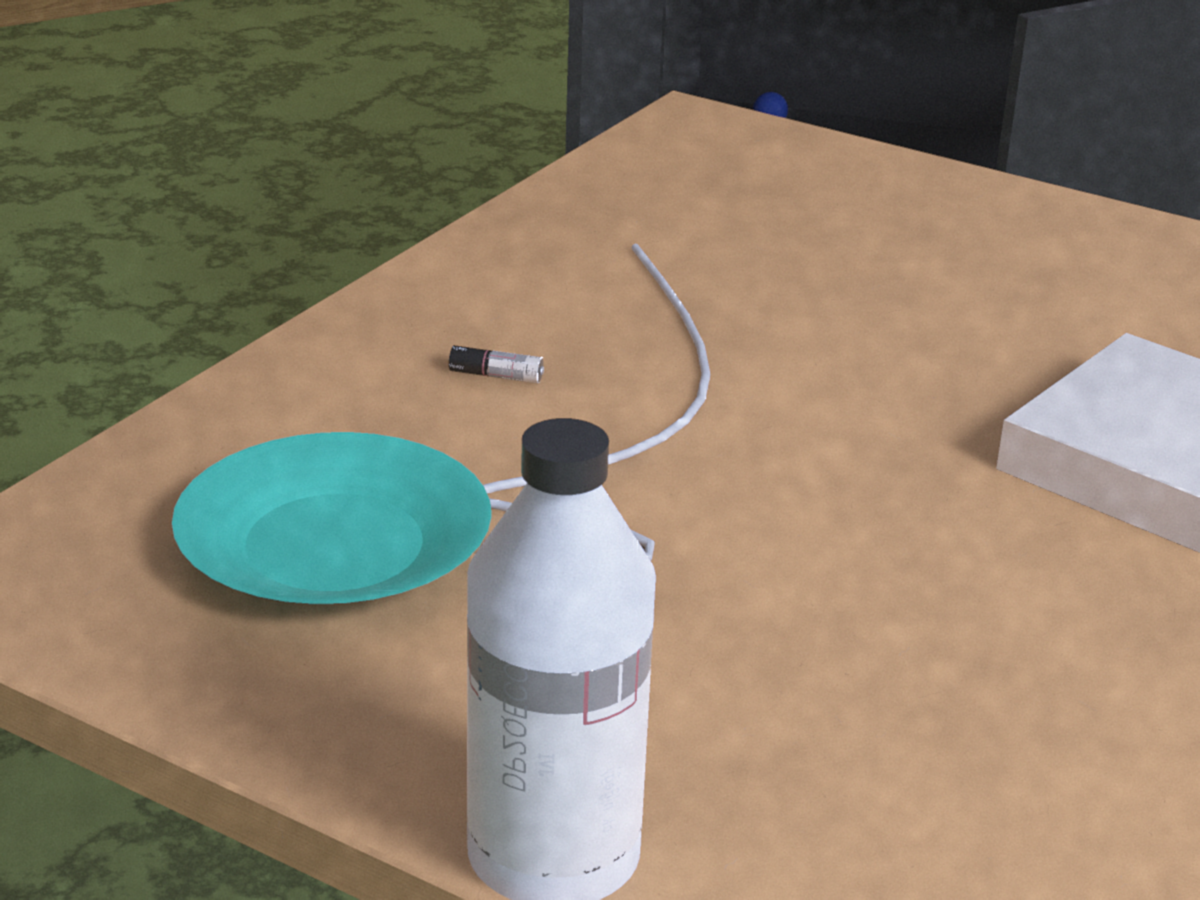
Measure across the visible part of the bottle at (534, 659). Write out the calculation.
Actual size ≈ 6.5 cm
Endpoints: (467, 659), (650, 659)
Size in pixels = 650 − 467 = 183 px
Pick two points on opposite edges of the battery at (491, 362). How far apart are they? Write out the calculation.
Actual size ≈ 5.2 cm
Endpoints: (449, 357), (543, 370)
Size in pixels = √((543 − 449)² + (370 − 357)²) = 95 px
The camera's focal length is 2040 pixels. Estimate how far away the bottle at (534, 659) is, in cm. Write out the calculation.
Depth = focal length × actual size / size in pixels = 2040 × 6.5 / 183 = 72.5 cm
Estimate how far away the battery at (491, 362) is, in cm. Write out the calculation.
Depth = focal length × actual size / size in pixels = 2040 × 5.2 / 95 = 111.7 cm
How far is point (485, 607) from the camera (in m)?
0.707
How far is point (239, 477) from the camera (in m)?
0.986
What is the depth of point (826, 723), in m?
0.862
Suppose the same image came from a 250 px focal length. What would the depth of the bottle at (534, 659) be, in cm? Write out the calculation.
Depth = focal length × actual size / size in pixels = 250 × 6.5 / 183 = 8.9 cm
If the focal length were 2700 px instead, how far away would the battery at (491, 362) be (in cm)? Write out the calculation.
Depth = focal length × actual size / size in pixels = 2700 × 5.2 / 95 = 147.8 cm
